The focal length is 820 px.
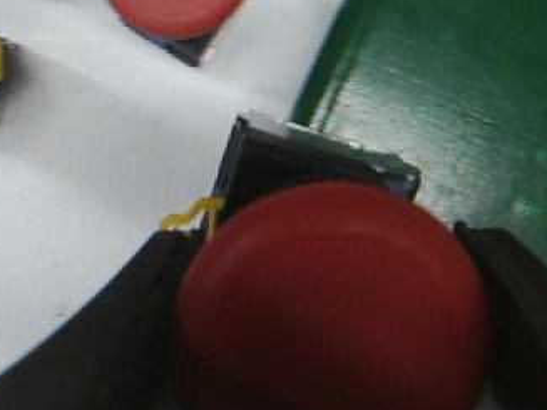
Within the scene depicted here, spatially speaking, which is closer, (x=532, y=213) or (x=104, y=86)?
(x=532, y=213)

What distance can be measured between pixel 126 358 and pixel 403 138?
0.135 metres

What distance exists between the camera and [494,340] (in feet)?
0.348

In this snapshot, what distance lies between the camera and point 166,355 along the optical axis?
0.105m

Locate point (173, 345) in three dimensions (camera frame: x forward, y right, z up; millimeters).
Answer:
(105, -12, -17)

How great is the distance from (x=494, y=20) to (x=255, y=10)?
9.3 centimetres

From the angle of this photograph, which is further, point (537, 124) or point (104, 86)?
point (104, 86)

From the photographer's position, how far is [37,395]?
7.9 cm

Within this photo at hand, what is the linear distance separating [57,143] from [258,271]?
190 mm

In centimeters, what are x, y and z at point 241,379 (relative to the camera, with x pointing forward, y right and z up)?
(10.1, -0.4, -2.0)

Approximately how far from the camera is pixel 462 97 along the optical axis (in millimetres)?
209

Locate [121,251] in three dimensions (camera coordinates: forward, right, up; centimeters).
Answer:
(27.9, -5.0, -1.5)

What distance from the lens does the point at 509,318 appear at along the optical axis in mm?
100

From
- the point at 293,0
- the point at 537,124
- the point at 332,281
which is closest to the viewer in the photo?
the point at 332,281

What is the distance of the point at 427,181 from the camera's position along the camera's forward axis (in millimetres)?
210

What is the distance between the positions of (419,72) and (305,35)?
7.5 cm

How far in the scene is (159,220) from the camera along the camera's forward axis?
0.912ft

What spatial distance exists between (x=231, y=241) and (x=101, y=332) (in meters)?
0.019

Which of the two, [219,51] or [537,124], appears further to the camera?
[219,51]

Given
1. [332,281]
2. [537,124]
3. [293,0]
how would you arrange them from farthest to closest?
[293,0], [537,124], [332,281]

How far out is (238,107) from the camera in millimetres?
275

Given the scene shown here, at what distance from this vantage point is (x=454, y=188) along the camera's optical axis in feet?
0.691

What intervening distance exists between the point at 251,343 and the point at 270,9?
190 mm
